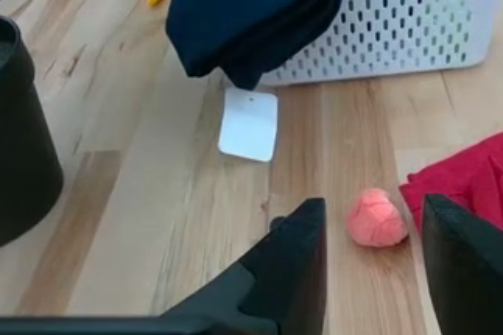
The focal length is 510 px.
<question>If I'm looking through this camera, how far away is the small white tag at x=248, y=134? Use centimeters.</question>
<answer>32.3 centimeters.</answer>
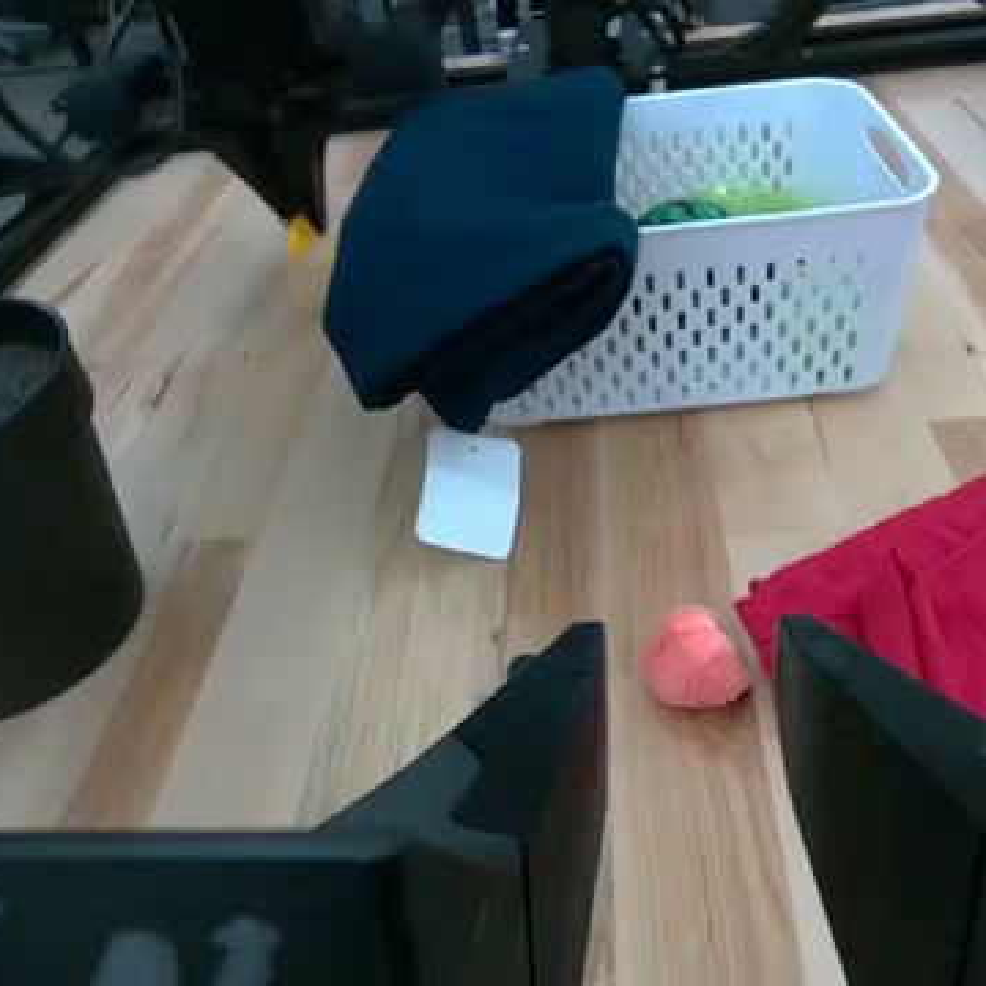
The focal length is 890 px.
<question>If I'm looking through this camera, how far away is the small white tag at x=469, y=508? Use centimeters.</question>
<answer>32.3 centimeters.</answer>
